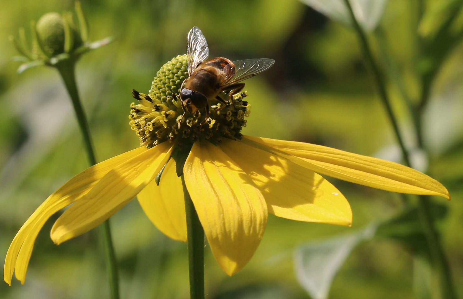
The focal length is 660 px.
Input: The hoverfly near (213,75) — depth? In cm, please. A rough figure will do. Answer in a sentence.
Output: It's 12 cm away.
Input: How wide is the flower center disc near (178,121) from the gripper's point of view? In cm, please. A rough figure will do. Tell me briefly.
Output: Roughly 2 cm.
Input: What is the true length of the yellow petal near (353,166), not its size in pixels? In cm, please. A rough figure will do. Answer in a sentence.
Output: I'd say 3 cm.
